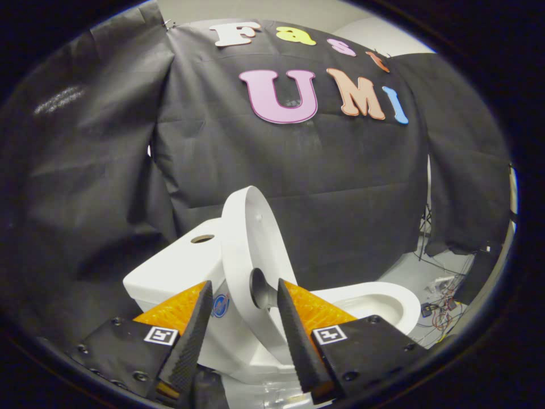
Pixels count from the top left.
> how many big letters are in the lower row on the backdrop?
three letters
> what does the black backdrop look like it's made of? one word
fabric
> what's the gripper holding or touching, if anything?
the raised toilet lid
> Which of the spot at [193, 271] or the spot at [207, 202] is the shorter distance from the camera?
Closer: the spot at [193, 271]
> So how far away from us is the tank @ [171, 267] in this picture, in mm?
Looks like 205 mm.
